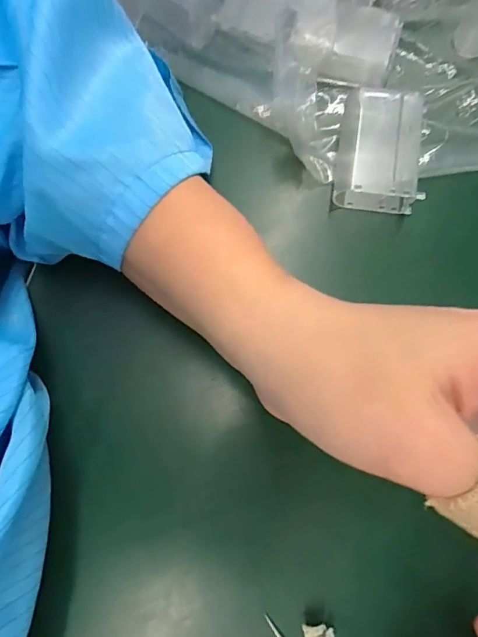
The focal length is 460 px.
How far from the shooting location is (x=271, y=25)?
0.249 m

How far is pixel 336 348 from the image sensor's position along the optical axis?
0.131 meters

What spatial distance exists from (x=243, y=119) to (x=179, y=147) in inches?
3.39

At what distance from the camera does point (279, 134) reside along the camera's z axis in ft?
0.830

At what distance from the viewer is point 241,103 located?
0.256 meters

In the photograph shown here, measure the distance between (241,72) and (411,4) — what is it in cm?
10.3

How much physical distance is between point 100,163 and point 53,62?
4.6cm

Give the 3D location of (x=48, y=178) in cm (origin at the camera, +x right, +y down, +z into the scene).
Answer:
(-6.9, -5.1, 16.7)

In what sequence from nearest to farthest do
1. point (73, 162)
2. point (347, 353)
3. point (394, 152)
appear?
1. point (347, 353)
2. point (73, 162)
3. point (394, 152)

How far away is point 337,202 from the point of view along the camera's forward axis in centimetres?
24.0

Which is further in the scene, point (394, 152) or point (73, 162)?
point (394, 152)

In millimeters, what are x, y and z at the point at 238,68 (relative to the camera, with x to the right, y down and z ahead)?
(0, -140, 258)

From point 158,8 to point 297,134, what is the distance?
0.110 meters

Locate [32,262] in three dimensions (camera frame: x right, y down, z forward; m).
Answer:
(-0.106, -0.029, 0.236)

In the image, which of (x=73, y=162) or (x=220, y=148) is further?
(x=220, y=148)

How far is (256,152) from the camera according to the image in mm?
259

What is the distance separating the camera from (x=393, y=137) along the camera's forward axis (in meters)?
0.226

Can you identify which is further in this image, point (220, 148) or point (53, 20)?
point (220, 148)

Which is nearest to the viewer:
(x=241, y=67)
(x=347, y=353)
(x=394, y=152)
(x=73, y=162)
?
(x=347, y=353)

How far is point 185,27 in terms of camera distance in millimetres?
255

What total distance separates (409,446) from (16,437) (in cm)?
13.4

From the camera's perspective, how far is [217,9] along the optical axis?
0.249 m
